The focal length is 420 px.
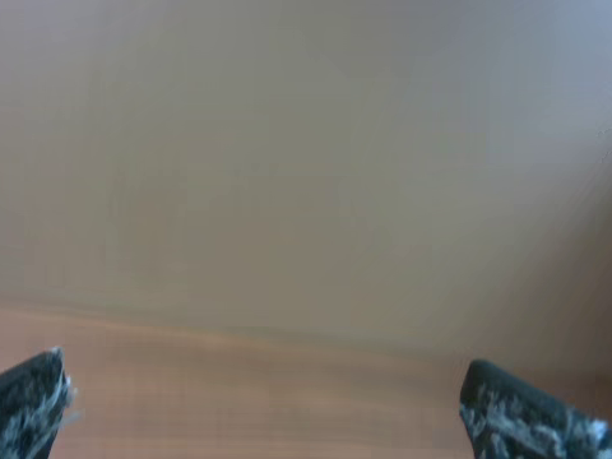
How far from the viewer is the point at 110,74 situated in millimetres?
523

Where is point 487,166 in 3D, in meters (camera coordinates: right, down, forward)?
(0.303, -0.106, 0.723)

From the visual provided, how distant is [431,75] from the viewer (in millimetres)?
644

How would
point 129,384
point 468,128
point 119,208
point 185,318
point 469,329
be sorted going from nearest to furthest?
point 129,384, point 119,208, point 185,318, point 468,128, point 469,329

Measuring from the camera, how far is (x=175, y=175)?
0.582m

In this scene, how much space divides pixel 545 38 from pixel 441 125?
0.208 meters

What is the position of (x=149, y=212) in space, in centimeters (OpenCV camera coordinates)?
(-22.8, -2.5, 58.5)

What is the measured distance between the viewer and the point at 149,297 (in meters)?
0.617

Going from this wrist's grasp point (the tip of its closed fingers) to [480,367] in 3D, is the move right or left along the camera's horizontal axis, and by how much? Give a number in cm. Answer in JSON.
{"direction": "right", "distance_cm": 4.7}

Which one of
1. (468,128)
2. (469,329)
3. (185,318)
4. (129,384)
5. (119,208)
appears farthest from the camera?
(469,329)

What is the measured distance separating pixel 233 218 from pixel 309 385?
262mm

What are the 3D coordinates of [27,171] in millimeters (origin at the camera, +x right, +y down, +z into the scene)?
(-376, -78, 524)

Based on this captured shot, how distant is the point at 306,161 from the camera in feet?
2.072

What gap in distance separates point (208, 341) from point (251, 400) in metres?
0.137

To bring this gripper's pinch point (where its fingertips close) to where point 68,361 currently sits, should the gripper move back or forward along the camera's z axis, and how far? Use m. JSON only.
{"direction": "forward", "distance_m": 0.358}

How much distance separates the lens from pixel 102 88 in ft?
1.723

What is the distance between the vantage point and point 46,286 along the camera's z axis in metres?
0.567

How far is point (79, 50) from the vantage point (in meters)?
0.505

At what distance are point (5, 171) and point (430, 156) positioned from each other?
625mm

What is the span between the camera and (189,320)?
2.084 feet

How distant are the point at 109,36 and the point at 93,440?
472 mm

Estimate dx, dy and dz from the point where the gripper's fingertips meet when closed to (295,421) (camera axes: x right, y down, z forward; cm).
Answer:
(-0.4, 18.7, 38.0)

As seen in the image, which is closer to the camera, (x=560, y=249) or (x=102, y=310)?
(x=102, y=310)

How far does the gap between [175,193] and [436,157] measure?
418mm

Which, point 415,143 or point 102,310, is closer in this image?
point 102,310

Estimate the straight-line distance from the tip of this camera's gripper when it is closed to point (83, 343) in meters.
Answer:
0.496
